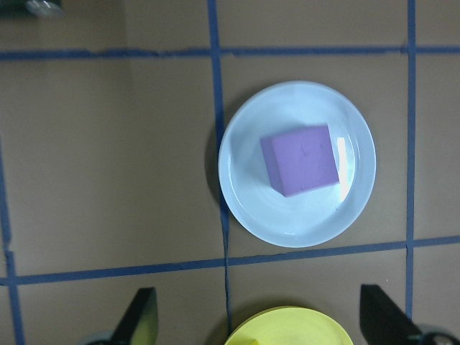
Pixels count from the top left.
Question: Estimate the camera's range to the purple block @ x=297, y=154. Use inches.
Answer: 13 inches

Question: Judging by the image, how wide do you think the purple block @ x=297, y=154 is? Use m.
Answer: 0.07 metres

